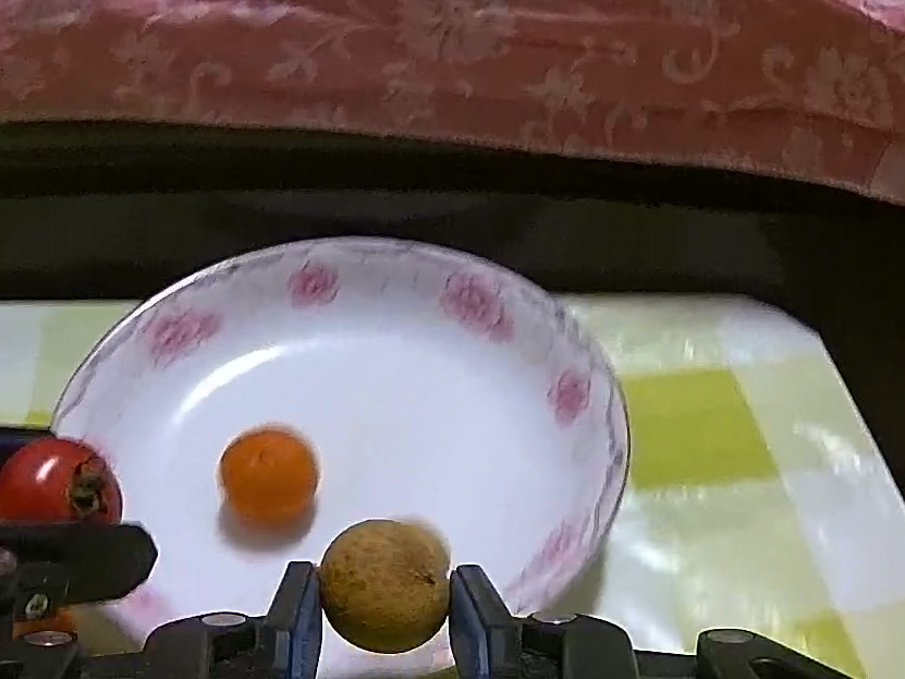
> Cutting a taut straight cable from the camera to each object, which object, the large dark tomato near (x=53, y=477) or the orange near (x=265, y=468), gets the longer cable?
the orange
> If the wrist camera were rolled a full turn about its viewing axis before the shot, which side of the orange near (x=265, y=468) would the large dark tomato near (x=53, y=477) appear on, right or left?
left
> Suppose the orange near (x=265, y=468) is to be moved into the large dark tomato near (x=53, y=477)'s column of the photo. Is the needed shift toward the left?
yes
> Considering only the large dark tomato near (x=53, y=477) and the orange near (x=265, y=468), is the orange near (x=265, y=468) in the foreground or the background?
the background
